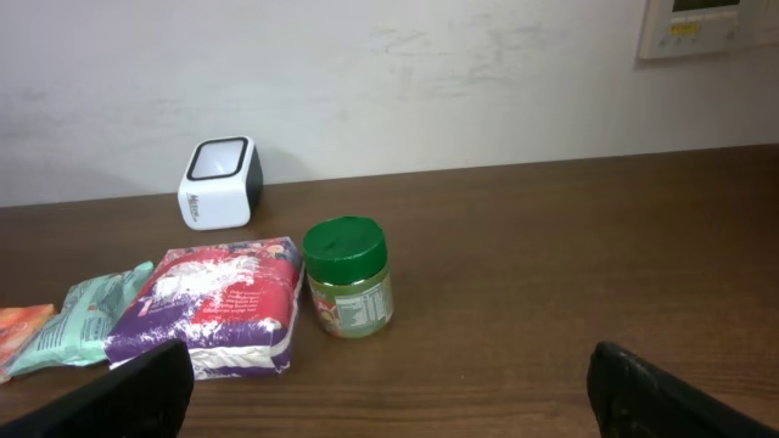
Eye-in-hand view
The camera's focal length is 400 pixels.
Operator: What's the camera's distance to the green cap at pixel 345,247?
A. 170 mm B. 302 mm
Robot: B
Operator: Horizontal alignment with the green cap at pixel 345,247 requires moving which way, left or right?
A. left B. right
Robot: A
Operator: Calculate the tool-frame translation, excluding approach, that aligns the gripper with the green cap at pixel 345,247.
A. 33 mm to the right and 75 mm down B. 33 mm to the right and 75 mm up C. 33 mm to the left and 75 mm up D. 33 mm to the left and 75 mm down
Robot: D
